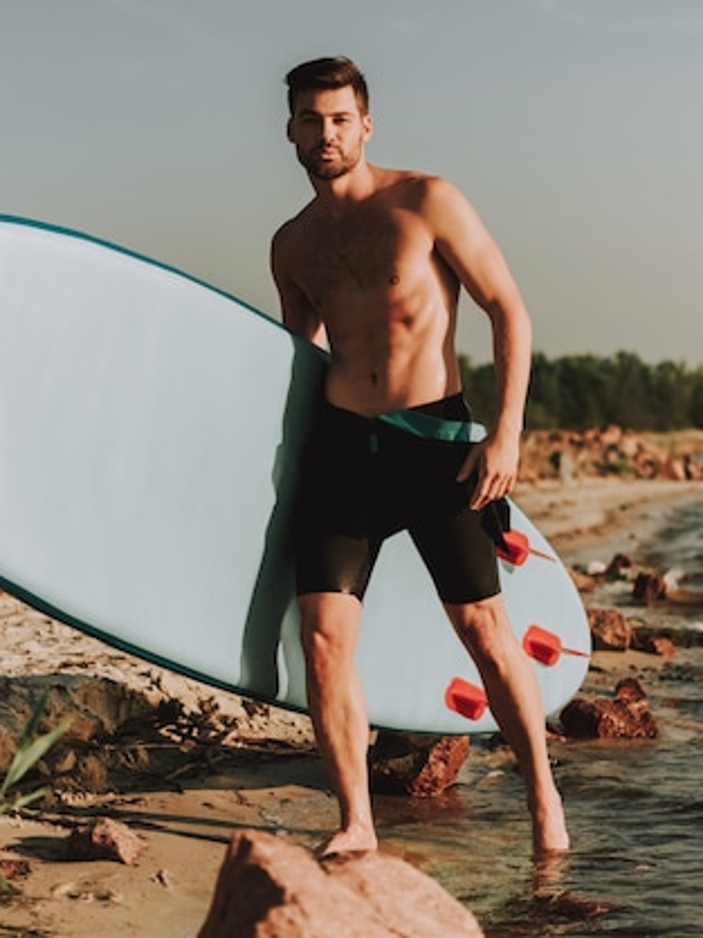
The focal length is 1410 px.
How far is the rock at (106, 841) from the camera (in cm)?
329.7
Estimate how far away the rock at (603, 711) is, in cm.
519.1
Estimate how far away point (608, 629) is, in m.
7.469
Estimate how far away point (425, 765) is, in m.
4.324
